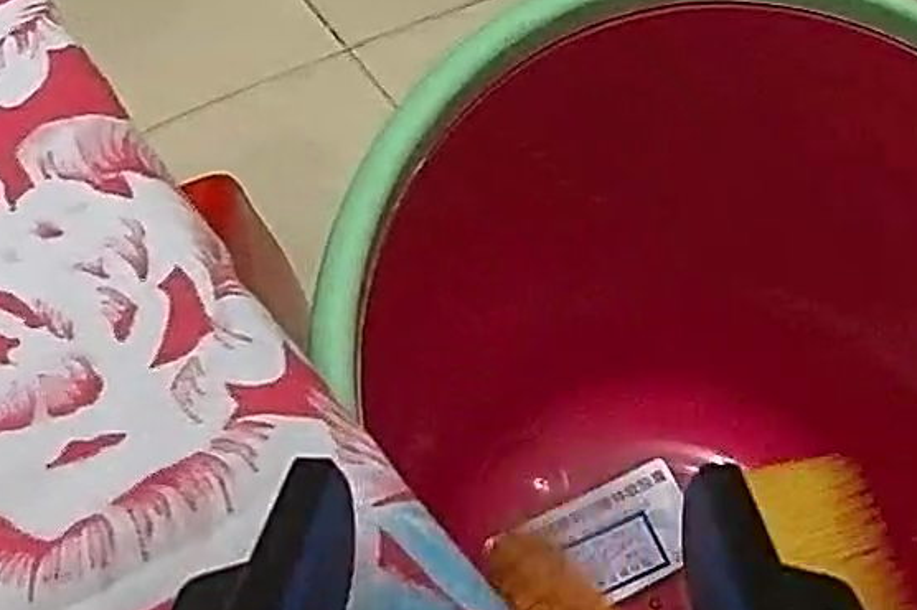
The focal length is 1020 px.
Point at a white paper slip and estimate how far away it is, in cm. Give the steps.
Pixel: (620, 533)
Endpoints: (592, 488), (642, 587)
Span in the image = √((642 − 592)² + (587 − 488)²) = 111 px
Actual span ≈ 4.8 cm
Depth = focal length × actual span ÷ span in the image = 1020 × 4.8 ÷ 111 = 44.1 cm
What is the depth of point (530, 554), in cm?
40.5
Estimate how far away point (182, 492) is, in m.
0.147
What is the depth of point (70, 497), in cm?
14.3
